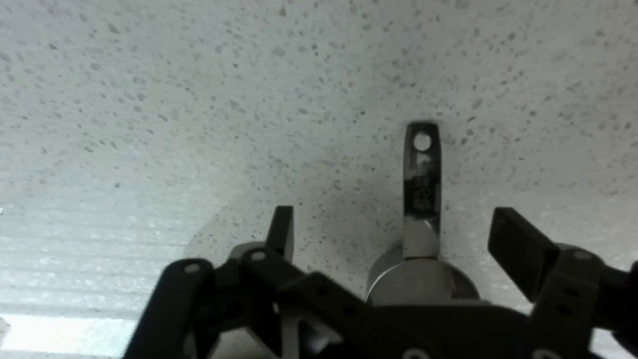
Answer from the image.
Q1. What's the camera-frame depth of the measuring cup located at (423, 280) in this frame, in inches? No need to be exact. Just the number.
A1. 8

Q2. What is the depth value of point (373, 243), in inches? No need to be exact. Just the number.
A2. 9

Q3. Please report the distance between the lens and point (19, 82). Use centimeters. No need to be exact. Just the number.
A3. 18

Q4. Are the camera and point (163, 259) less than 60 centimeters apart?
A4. Yes.

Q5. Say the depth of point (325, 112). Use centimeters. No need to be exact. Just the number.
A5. 18

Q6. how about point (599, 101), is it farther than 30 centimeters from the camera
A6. No.

